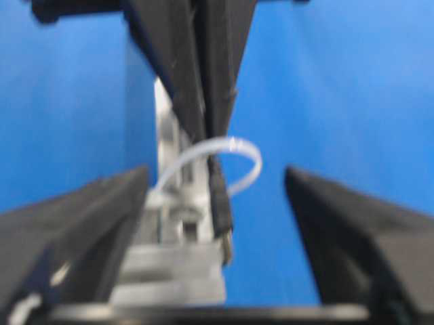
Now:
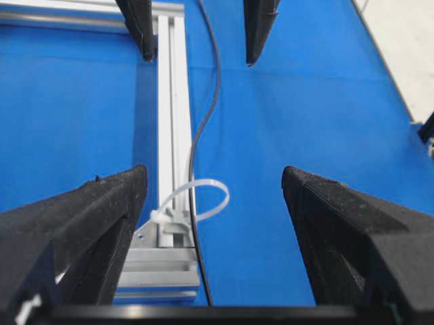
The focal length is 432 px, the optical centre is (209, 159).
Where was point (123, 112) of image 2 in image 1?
[110, 48]
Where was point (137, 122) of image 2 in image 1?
[130, 60]
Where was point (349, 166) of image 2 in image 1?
[430, 96]
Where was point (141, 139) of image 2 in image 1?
[135, 83]
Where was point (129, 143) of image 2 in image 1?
[119, 90]
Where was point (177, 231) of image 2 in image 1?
[188, 218]
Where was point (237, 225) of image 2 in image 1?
[276, 195]
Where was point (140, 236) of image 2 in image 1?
hidden
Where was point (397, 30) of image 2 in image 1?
out of view
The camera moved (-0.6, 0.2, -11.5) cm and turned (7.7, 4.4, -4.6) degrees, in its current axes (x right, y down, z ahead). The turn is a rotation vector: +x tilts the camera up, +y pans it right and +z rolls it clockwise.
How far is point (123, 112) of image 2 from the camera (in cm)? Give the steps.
Match in image 1: (110, 48)
Lens distortion: small
Corrected for the turn = (110, 48) rotated by (-7.7, -4.4, 4.6) degrees = (84, 98)
Shift in x = 84 - 123 = -39 px
Pixels from centre = 84 - 209 = -125 px
Depth = (focal length × move right - pixels from centre × move ahead) / shift = (432 × (-0.6) - (-125) × (-11.5)) / (-39) = (-259.2 - 1437.5) / (-39) = -1696.7 / (-39) = 43.5 cm
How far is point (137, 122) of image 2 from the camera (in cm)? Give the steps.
Match in image 1: (130, 60)
Lens distortion: small
Corrected for the turn = (130, 60) rotated by (-7.7, -4.4, 4.6) degrees = (103, 111)
Shift in x = 103 - 137 = -34 px
Pixels from centre = 103 - 209 = -106 px
Depth = (focal length × move right - pixels from centre × move ahead) / shift = (432 × (-0.6) - (-106) × (-11.5)) / (-34) = (-259.2 - 1219) / (-34) = -1478.2 / (-34) = 43.5 cm
